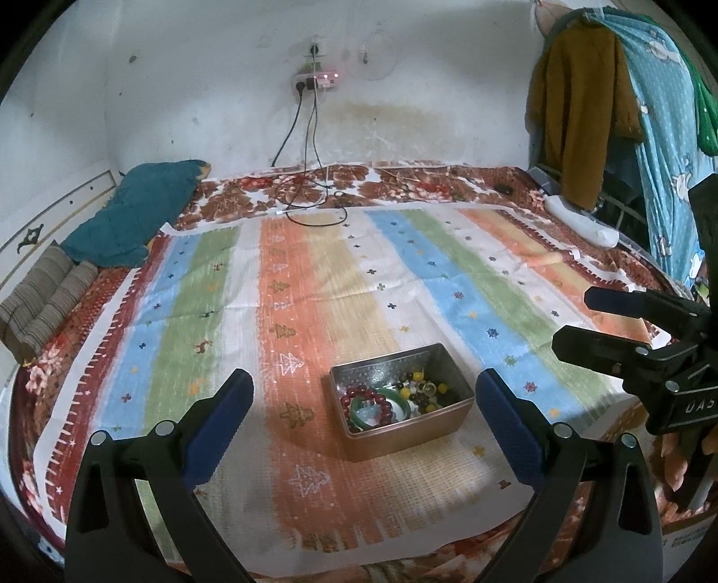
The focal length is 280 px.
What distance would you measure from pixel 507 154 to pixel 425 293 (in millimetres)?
1199

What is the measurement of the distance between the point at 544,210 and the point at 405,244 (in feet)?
2.739

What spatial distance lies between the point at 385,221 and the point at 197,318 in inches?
22.11

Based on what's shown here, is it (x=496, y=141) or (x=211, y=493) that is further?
(x=496, y=141)

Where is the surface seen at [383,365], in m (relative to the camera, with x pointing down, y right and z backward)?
(0.083, 0.024, -0.325)

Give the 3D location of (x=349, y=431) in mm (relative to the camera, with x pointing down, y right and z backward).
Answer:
(125, -13, -233)

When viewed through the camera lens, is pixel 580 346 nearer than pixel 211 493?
Yes

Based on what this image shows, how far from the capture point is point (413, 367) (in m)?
0.342

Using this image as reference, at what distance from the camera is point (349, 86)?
87.2 cm

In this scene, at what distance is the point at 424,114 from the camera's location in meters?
1.002

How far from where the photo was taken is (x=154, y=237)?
62.7 centimetres

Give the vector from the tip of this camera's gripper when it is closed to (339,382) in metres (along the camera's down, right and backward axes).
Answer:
(0.068, -0.028, -0.185)

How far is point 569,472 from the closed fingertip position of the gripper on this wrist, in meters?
0.102

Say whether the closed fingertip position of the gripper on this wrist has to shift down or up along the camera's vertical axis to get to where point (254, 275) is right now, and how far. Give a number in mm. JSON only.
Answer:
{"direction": "up", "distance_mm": 78}

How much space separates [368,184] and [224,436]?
1.037 metres

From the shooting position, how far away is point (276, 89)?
0.814 metres

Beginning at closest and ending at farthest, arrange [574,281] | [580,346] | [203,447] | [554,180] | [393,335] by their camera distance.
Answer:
[203,447] < [580,346] < [393,335] < [574,281] < [554,180]

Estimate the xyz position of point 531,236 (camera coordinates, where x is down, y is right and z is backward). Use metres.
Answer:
(-0.203, 0.568, -0.795)

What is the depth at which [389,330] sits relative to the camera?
1.432ft

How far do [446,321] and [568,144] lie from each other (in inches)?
44.37

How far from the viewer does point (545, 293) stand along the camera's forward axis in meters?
0.532

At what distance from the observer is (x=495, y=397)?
0.298ft

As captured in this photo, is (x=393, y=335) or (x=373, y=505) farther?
(x=393, y=335)

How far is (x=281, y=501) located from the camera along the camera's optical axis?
21.2 centimetres

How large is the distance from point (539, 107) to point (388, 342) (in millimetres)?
1406

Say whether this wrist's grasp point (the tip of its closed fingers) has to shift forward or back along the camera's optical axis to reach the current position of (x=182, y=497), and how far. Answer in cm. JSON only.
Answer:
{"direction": "back", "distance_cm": 8.9}

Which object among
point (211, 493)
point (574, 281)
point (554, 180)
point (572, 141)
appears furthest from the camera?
point (554, 180)
